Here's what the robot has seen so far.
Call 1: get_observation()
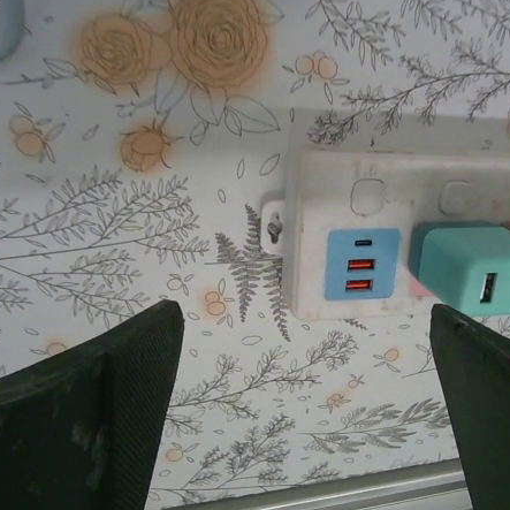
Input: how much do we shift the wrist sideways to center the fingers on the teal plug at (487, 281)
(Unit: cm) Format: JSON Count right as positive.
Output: {"right_cm": 6.9}
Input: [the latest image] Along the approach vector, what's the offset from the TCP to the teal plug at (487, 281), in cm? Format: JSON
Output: {"value_cm": 2.1}
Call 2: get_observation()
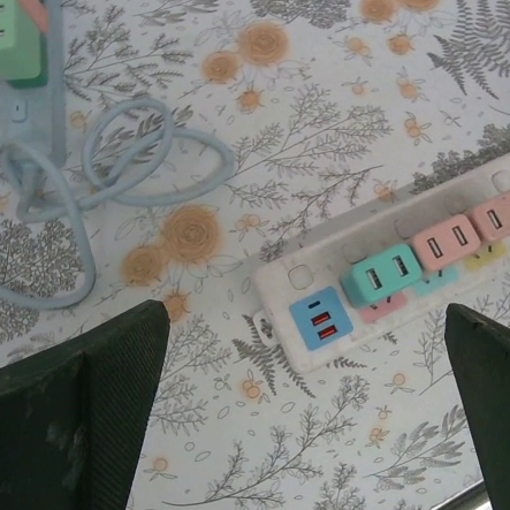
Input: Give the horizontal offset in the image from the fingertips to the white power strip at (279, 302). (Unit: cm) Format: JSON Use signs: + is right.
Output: {"right_cm": -1.7}
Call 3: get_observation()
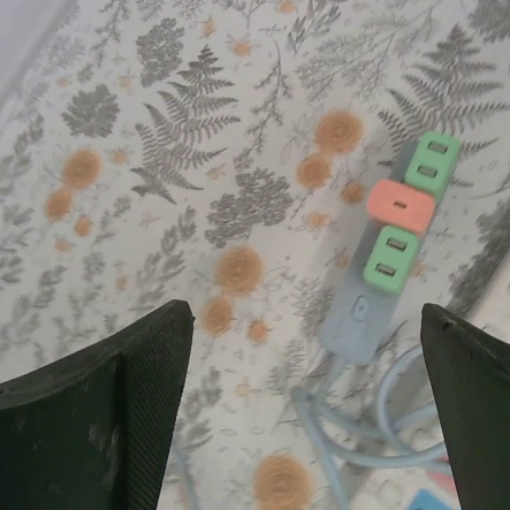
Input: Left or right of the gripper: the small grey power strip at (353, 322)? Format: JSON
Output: {"value": "right"}
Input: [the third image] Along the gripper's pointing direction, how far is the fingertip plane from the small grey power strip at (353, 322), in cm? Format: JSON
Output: {"value_cm": 9.4}
